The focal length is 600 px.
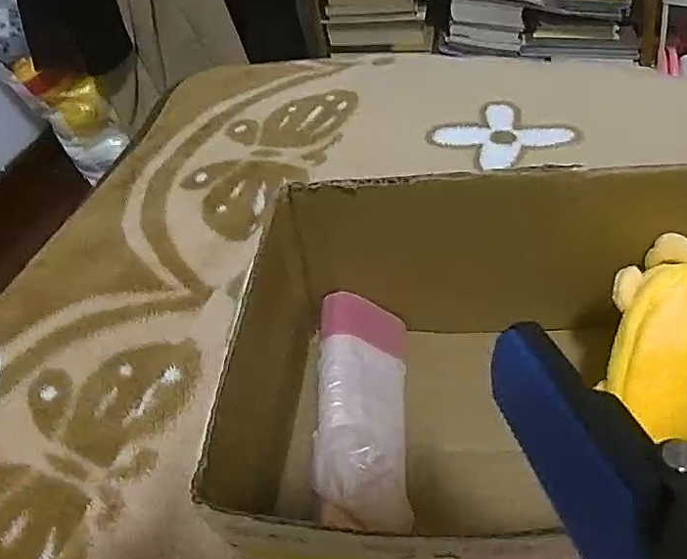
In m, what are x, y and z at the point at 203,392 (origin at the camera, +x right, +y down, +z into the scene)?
(-0.075, 0.064, 0.324)

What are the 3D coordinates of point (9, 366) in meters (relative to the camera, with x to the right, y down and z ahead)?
(-0.215, 0.066, 0.353)

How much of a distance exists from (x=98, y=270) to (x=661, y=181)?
0.363 m

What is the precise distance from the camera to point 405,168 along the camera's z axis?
0.433 m

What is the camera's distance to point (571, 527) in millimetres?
86

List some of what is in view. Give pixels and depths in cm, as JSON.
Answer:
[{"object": "pink plastic-wrapped roll", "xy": [359, 408], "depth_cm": 25.8}, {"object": "yellow plush toy", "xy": [675, 349], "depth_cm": 22.8}, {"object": "open cardboard box", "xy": [460, 545], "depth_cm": 15.6}]

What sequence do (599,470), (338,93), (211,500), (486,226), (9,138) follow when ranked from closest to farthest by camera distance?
(599,470)
(211,500)
(486,226)
(338,93)
(9,138)

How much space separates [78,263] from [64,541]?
223 millimetres

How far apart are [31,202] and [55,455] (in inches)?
42.39

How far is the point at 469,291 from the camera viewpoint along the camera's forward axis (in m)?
0.296

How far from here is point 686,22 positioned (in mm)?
1068

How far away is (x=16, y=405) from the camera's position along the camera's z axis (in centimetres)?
33.0

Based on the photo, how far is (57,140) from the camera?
124.6 centimetres

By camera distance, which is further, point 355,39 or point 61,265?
point 355,39

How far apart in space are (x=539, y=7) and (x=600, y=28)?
5.44 inches

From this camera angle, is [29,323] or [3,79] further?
[3,79]

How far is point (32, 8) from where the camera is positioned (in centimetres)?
87.8

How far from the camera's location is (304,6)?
1.115 metres
